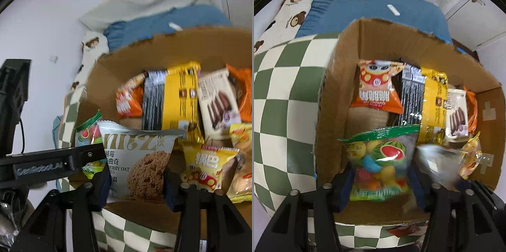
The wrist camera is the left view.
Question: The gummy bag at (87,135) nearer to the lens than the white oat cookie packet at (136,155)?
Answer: No.

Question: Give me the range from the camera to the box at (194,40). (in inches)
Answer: 5.0 inches.

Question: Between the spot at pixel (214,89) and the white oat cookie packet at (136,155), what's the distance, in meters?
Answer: 0.159 meters.

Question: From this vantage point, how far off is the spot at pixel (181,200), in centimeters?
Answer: 5.9 centimeters.

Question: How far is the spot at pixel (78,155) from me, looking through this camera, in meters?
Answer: 0.090 meters.

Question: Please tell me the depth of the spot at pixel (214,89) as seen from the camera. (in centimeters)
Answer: 14.2 centimeters.

